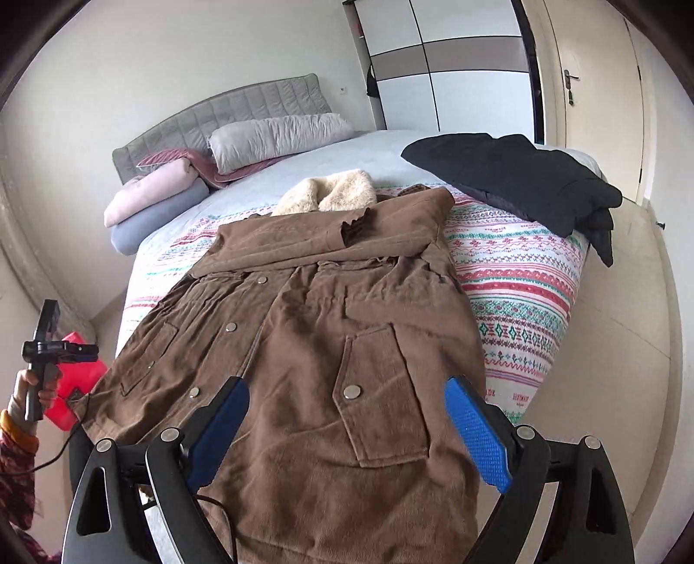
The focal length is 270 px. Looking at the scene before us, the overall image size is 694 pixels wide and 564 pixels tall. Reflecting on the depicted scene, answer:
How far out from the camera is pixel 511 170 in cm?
44.7

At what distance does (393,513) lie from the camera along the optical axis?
5.26 inches

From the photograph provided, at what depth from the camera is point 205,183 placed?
122.7 cm

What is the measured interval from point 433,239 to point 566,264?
224mm

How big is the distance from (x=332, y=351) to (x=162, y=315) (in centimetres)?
38.0

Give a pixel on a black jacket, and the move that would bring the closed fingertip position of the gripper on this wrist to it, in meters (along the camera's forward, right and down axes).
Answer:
(521,182), offset (0.283, 0.343, -0.278)

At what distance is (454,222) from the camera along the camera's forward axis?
45.5 centimetres

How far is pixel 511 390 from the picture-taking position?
0.722 feet

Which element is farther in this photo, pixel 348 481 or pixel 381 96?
pixel 381 96

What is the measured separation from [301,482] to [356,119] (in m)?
2.769

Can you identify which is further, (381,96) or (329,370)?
(381,96)

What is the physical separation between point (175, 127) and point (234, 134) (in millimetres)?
601

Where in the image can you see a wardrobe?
[456, 65]

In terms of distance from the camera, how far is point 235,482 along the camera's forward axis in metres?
0.171

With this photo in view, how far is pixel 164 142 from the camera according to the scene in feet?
4.083

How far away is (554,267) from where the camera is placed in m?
0.303

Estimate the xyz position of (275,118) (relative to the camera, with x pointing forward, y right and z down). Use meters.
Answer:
(1.334, -0.454, -1.160)

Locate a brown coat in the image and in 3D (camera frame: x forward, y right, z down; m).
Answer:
(330,347), at (0.268, -0.018, 0.044)

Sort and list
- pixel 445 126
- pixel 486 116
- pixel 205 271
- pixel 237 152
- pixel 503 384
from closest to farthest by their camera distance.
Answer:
pixel 503 384 → pixel 205 271 → pixel 237 152 → pixel 486 116 → pixel 445 126

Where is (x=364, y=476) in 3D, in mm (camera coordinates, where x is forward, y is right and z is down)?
(158, 11, 119)

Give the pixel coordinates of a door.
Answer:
(599, 87)
